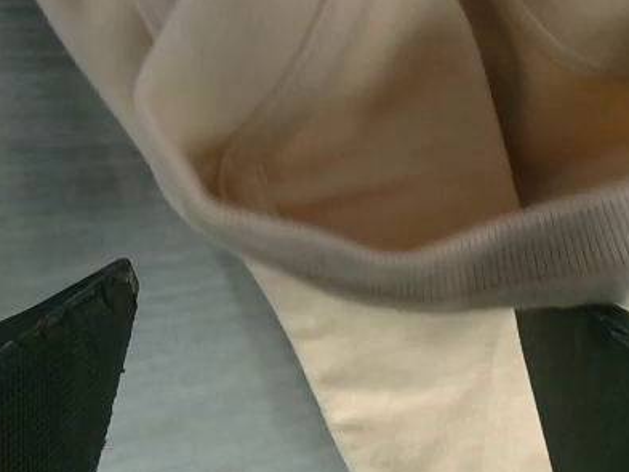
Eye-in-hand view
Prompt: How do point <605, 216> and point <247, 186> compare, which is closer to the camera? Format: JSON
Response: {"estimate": "point <605, 216>"}

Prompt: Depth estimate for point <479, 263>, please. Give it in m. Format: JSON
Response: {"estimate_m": 0.103}

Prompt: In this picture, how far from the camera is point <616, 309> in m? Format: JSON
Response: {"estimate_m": 0.111}

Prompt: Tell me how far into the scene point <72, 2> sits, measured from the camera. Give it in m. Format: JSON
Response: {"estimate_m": 0.119}

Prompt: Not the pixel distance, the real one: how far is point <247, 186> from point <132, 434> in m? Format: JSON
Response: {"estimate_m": 0.107}

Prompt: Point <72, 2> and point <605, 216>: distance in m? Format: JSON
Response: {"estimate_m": 0.104}

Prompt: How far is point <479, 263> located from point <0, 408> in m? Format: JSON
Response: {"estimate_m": 0.076}

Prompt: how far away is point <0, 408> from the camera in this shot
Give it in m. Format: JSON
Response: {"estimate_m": 0.093}

